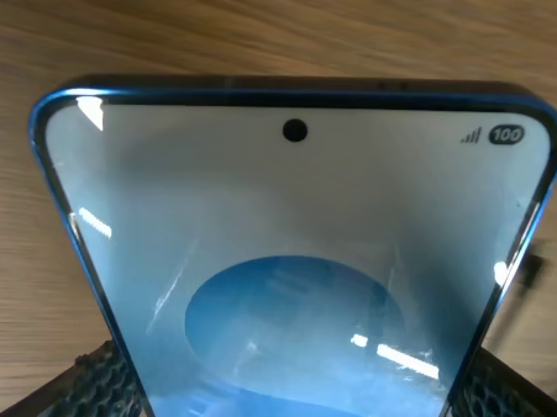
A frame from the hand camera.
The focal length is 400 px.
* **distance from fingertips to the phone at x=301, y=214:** 0.046 metres
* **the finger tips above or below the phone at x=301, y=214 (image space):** below
